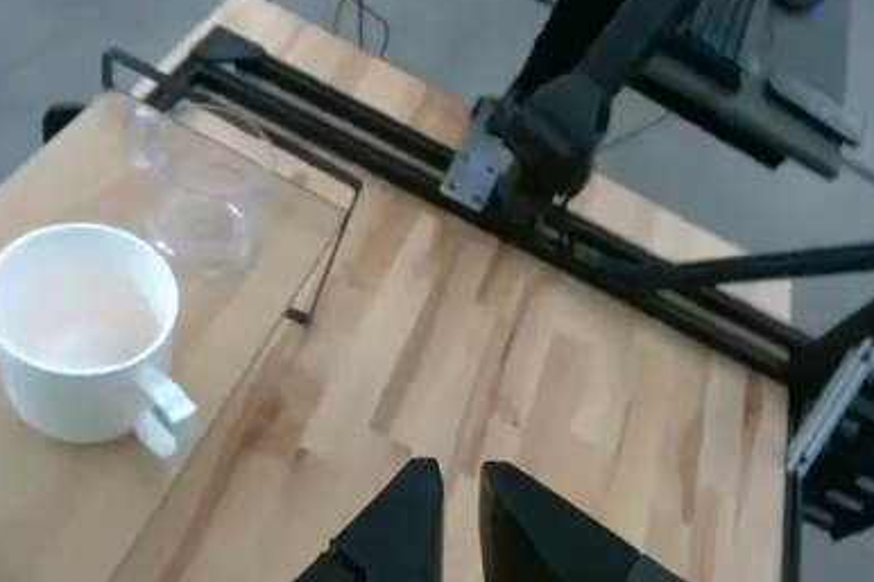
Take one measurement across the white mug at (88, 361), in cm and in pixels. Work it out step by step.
True size ≈ 11.0 cm
Edge pixels: (68, 225), (100, 440)
Apparent size = √((100 − 68)² + (440 − 225)²) = 217 px
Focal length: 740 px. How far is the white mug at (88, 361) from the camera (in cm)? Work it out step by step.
Distance = focal length × true size ÷ apparent size = 740 × 11.0 ÷ 217 = 37.5 cm
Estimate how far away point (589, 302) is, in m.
0.784
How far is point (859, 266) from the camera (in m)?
0.660
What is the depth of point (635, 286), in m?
0.780
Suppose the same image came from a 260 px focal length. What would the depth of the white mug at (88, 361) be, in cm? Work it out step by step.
Distance = focal length × true size ÷ apparent size = 260 × 11.0 ÷ 217 = 13.2 cm
